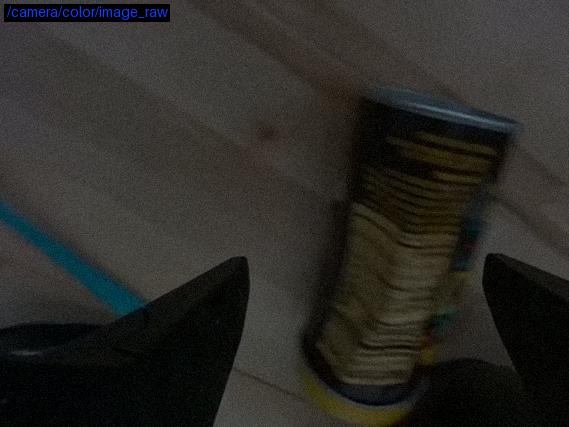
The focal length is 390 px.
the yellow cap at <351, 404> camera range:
13 cm.
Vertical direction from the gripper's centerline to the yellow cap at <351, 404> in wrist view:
Down.
